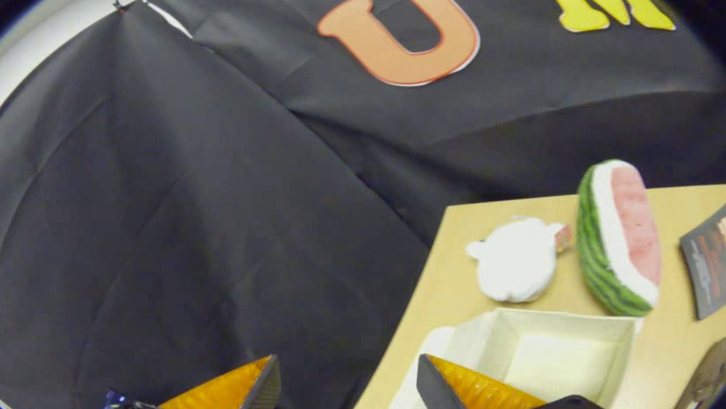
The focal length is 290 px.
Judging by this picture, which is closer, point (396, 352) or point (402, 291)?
point (396, 352)

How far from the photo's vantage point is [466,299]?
1.729ft

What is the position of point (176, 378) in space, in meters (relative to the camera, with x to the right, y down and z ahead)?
(-0.596, 0.612, 0.588)

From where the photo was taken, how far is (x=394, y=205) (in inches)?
39.83

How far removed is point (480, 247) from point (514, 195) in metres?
0.313

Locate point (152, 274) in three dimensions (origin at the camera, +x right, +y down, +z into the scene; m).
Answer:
(-0.564, 0.198, 0.590)

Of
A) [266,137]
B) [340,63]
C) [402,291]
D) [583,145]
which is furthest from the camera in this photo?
[402,291]

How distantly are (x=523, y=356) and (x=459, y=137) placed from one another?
57.1cm

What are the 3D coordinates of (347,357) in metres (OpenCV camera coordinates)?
(-0.059, 0.678, 0.958)

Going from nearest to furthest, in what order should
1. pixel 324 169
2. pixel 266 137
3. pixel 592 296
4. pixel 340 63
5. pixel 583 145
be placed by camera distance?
1. pixel 592 296
2. pixel 583 145
3. pixel 340 63
4. pixel 266 137
5. pixel 324 169

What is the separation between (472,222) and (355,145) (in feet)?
1.401

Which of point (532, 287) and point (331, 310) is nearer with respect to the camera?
point (532, 287)

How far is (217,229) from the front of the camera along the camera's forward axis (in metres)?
0.708

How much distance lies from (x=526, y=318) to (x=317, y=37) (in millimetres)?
788

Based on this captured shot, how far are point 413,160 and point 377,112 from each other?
0.190 m

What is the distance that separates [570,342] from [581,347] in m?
0.025

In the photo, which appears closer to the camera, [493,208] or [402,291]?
[493,208]

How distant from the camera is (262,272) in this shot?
0.799 m

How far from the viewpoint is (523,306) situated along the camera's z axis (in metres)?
0.437

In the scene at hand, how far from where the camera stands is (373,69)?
62.0cm

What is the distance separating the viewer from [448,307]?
0.540m

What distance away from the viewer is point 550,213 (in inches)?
21.08

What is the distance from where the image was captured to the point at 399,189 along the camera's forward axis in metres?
0.933
